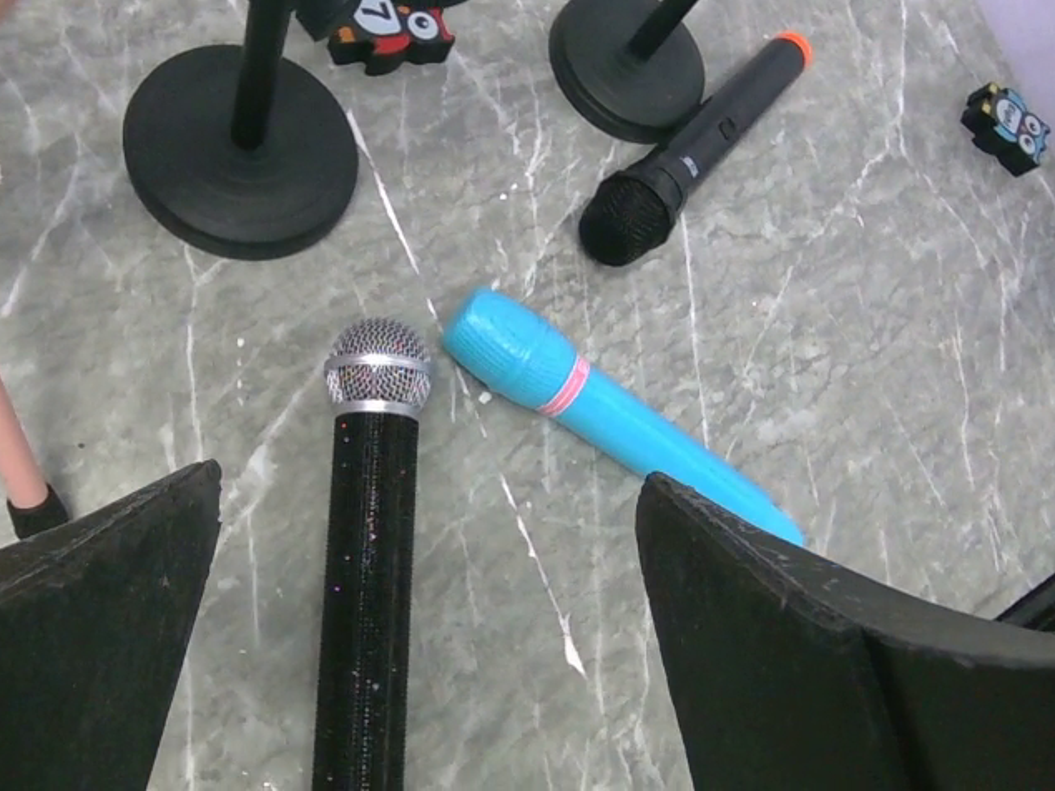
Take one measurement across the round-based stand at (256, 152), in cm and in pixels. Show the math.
Physical size ≈ 11.2 cm
Edges: (123, 152), (356, 152)
Apparent size = 356 − 123 = 233 px
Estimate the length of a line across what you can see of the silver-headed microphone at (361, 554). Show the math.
Physical size ≈ 3.8 cm
Edges: (326, 553), (412, 556)
Apparent size = √((412 − 326)² + (556 − 553)²) = 86 px
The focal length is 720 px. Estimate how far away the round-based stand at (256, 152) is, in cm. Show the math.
Depth = focal length × physical size ÷ apparent size = 720 × 11.2 ÷ 233 = 34.6 cm
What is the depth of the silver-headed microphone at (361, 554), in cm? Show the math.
Depth = focal length × physical size ÷ apparent size = 720 × 3.8 ÷ 86 = 31.8 cm
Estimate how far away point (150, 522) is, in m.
0.116
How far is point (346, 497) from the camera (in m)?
0.314
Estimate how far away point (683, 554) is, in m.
0.118
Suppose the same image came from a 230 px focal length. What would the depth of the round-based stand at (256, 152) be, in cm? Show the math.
Depth = focal length × physical size ÷ apparent size = 230 × 11.2 ÷ 233 = 11.1 cm
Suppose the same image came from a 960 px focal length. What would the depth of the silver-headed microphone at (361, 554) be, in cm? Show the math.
Depth = focal length × physical size ÷ apparent size = 960 × 3.8 ÷ 86 = 42.4 cm
